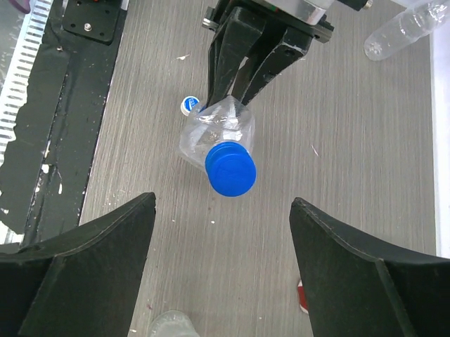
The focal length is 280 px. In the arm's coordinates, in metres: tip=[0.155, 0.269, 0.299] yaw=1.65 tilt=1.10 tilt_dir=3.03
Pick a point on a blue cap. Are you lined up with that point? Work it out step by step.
Blue cap: at (230, 166)
Spot straight below the gripper: (157, 213)
Offset right in the image ≈ 0.009 m
Offset up in the image ≈ 0.021 m
Image right, in the arm's axes = (cos(yaw), sin(yaw)) = (cos(1.65), sin(1.65)) = (-0.079, 0.997)
Image up, in the arm's axes = (-sin(yaw), cos(yaw)) = (-0.997, -0.079)
Move = offset right × image right + offset up × image up = 0.009 × (-0.079, 0.997) + 0.021 × (-0.997, -0.079) = (-0.022, 0.007) m
Target = tip + move = (0.155, 0.269) + (-0.022, 0.007) = (0.133, 0.276) m
Length of the move = √((-0.022)² + 0.007²) = 0.023 m
Lined up (within 0.02 m)? 0.023 ≥ 0.02, so no
